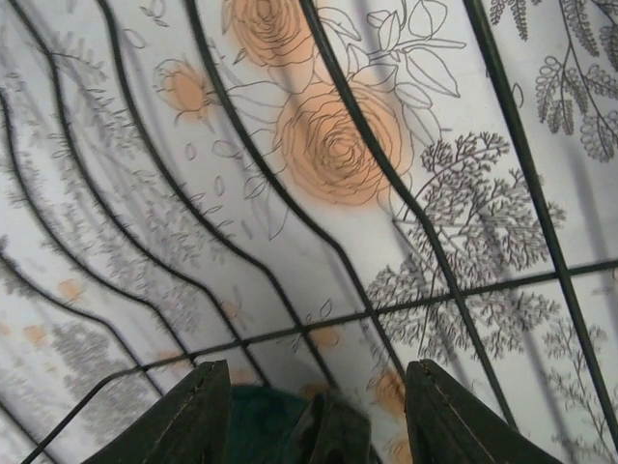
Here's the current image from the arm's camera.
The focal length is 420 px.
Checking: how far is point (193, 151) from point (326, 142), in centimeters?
4.9 cm
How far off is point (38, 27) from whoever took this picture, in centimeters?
14.3 cm
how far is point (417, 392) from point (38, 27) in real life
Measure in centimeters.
16.6 cm
